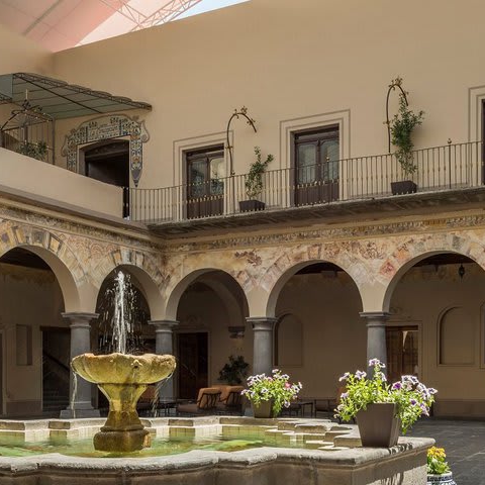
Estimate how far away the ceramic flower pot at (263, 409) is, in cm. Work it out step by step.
Edge pixels: (252, 408), (273, 408)
Physical size ~ 24.8 cm
Size in pixels = 273 - 252 = 21 px
Focal length ~ 840 px
Distance from the camera = focal length * physical size / size in pixels = 840 * 24.8 / 21 = 992.0 cm
